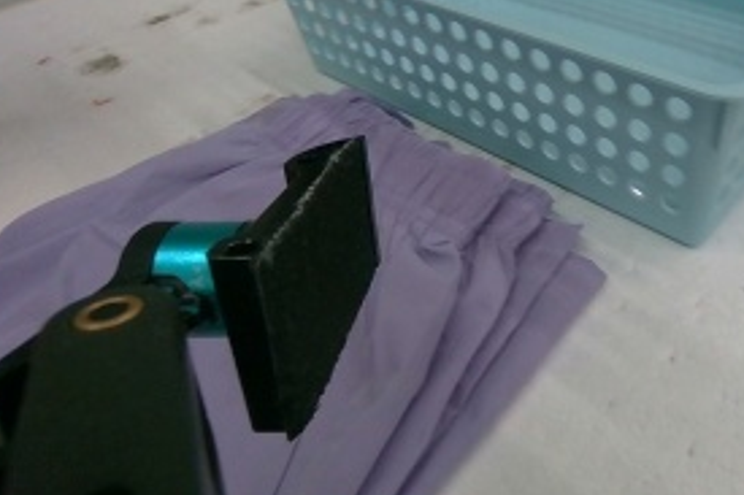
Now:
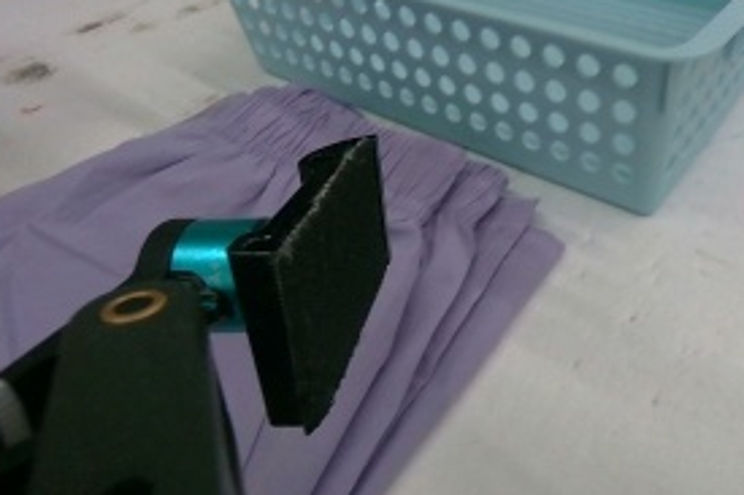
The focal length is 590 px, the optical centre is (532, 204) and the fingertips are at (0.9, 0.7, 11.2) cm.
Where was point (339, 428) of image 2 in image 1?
[372, 454]
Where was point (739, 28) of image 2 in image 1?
out of view
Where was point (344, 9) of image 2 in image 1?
[396, 19]
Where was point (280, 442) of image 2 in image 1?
[313, 464]
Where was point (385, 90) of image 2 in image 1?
[434, 100]
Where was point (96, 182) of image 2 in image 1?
[153, 185]
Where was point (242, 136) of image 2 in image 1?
[292, 144]
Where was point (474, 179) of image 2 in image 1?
[518, 201]
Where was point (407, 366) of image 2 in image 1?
[440, 395]
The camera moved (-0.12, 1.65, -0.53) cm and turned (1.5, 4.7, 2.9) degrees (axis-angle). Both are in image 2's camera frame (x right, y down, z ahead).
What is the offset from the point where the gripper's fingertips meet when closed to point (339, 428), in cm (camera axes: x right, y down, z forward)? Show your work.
Same point in image 1: (372, 454)
Lens distortion: small
Corrected for the turn = (372, 454) rotated by (-1.5, -4.7, -2.9) degrees = (330, 488)
Parallax in y = 488 - 428 = 60 px
Pixels from centre = 488 - 204 = 284 px
Depth = (focal length · move down - pixels from centre · move ahead) / parallax = (590 · 1.65 - 284 · (-0.53)) / 60 = (973.5 - (-150.52)) / 60 = 1124.02 / 60 = 18.7 cm
Right of the camera = (x - centre x) · depth / focal length = (339 - 532) · 18.7 / 590 = -6.1 cm
Down from the camera = (y - centre y) · depth / focal length = (428 - 204) · 18.7 / 590 = 7.1 cm
From the fingertips = (right, down, depth) - fingertips = (-6.1, 7.1, 18.7) - (0.9, 0.7, 11.2) = (-7.0, 6.4, 7.5) cm
If I closed now, would that point be between the fingertips? no
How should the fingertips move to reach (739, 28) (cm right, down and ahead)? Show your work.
Same point in image 1: out of view, so can't triangulate
Estimated depth ≈ 20.7 cm
Right of the camera = (x - centre x) · depth / focal length = (739 - 532) · 20.7 / 590 = 7.3 cm
Down from the camera = (y - centre y) · depth / focal length = (28 - 204) · 20.7 / 590 = -6.2 cm
From the fingertips = (right, down, depth) - fingertips = (7.3, -6.2, 20.7) - (0.9, 0.7, 11.2) = (6.4, -6.9, 9.5) cm
If I closed now, would that point be between the fingertips? no
